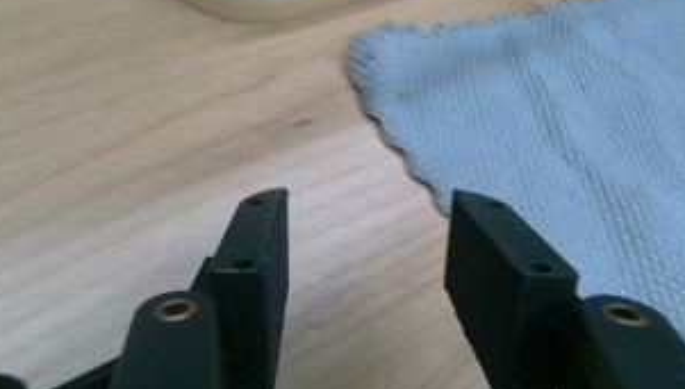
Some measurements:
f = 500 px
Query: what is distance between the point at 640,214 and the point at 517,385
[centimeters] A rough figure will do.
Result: 11 cm
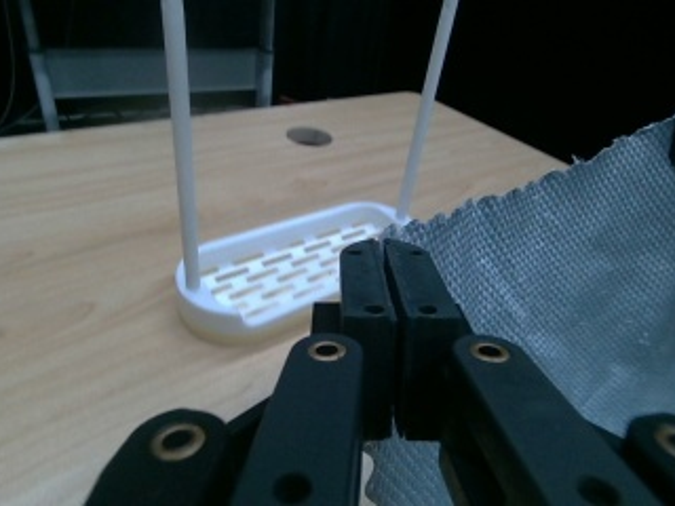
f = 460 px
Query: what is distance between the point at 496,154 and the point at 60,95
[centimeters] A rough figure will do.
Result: 144 cm
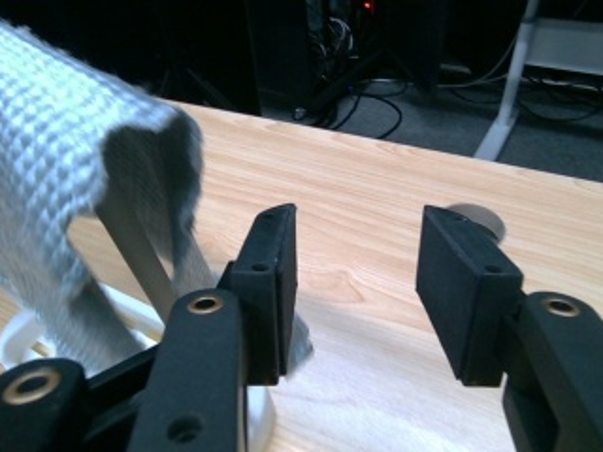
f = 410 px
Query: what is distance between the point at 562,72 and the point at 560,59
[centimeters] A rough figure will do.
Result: 40 cm
